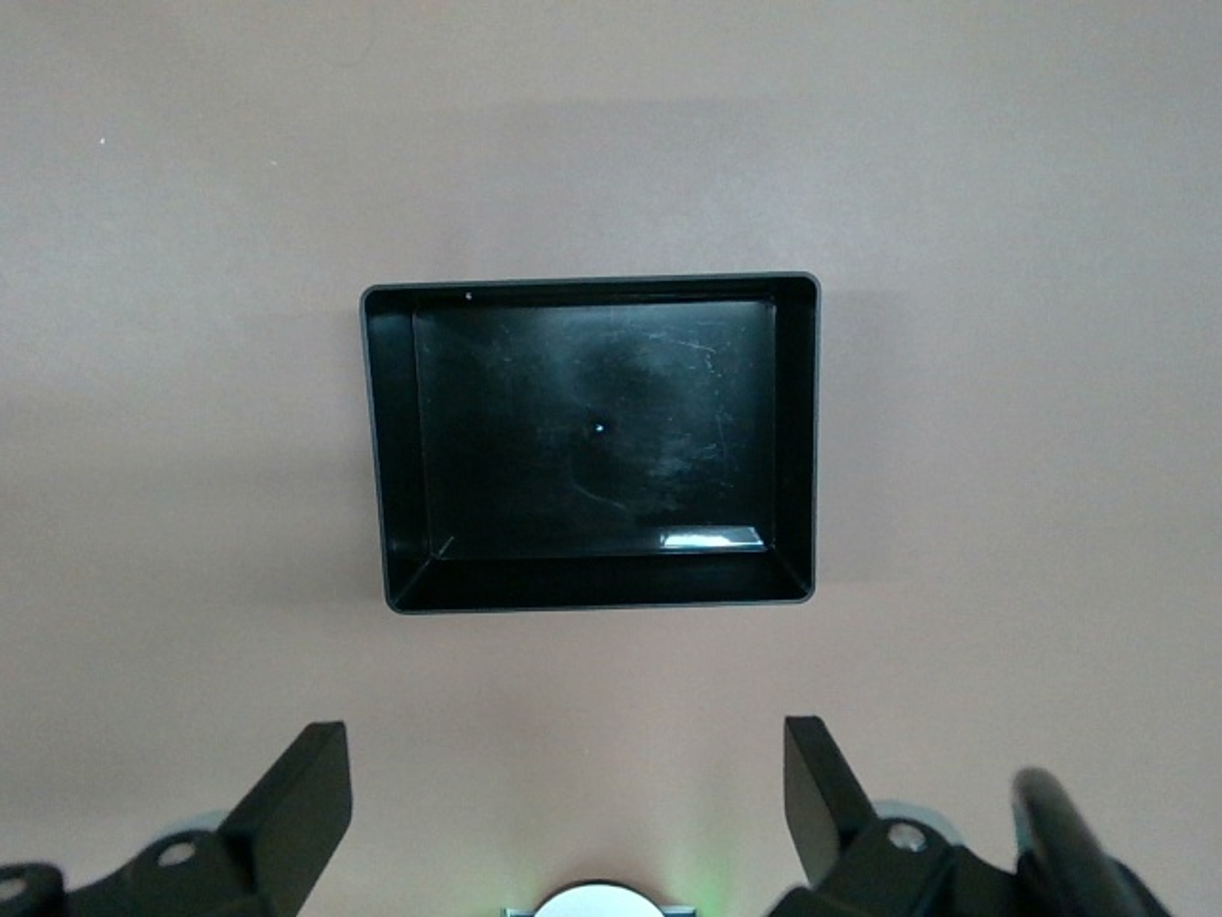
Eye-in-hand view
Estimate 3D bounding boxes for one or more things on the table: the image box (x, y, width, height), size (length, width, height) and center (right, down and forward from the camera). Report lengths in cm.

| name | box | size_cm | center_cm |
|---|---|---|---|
| black plastic tray | [361, 273, 458, 340] | [32.8, 24.5, 8.2] | [-1.0, -1.5, 58.9] |

